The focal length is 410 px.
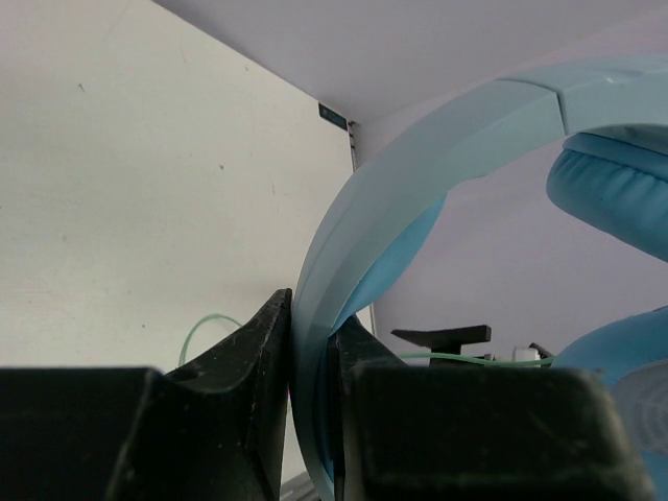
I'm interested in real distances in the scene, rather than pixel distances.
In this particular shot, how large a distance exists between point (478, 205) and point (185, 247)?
59.8 cm

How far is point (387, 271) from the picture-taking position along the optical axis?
0.364ft

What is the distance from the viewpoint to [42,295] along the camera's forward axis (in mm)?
400

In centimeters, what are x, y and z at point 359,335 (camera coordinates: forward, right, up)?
(10.0, 0.8, -2.0)

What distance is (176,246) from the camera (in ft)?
1.748

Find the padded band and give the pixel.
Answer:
[344, 262]

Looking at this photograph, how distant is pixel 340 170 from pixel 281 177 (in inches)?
8.19

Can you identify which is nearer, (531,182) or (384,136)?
(531,182)

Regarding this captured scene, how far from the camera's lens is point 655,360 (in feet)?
0.515

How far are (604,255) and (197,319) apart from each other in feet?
2.273

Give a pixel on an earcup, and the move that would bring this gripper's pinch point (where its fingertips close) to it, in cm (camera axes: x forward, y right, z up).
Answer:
(616,192), offset (-3.9, 8.4, 3.4)

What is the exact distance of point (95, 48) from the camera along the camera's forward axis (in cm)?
48.3

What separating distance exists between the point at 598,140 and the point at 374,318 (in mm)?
843

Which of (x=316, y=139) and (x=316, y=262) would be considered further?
(x=316, y=139)

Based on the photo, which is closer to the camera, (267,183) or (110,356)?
(110,356)

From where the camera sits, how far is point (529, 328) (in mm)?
784

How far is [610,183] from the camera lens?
4.38 inches

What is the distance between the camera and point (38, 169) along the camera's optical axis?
0.414m

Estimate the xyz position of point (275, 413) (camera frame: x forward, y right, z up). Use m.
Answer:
(0.097, -0.012, -0.038)
